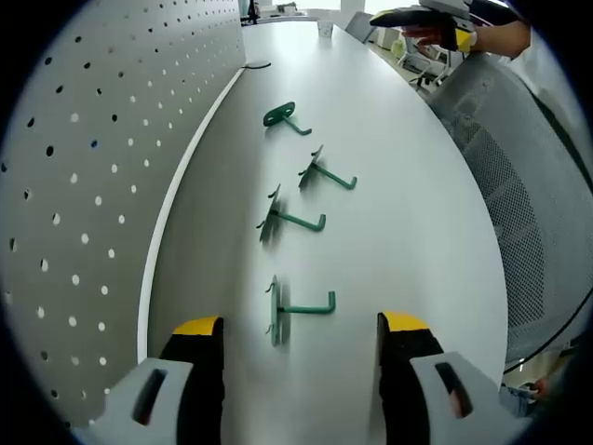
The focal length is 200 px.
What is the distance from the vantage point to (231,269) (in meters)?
0.135

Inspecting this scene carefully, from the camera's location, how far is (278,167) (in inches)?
6.94

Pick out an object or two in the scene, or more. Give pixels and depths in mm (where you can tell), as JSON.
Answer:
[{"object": "grey mesh chair", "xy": [529, 213]}, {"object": "white table", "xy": [408, 213], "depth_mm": 153}]

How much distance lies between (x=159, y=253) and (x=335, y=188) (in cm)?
16.4

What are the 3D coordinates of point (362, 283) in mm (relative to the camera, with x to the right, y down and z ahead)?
(46, 43, 128)

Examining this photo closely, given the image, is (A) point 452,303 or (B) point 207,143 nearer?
(A) point 452,303

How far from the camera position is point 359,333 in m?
0.113

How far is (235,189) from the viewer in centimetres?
16.6

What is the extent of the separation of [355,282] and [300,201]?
0.076 metres

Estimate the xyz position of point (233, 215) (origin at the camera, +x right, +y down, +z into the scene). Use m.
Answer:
(-0.051, -0.006, 0.154)

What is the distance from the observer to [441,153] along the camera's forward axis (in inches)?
7.55

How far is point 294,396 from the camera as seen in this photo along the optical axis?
0.306 ft

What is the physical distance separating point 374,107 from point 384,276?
231mm

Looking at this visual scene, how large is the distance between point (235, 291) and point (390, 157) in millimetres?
192

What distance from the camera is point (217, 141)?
0.199m

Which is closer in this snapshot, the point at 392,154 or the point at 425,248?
the point at 425,248

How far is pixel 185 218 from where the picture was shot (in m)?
0.154

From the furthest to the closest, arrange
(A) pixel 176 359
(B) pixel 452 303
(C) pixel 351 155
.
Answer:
(C) pixel 351 155 → (B) pixel 452 303 → (A) pixel 176 359
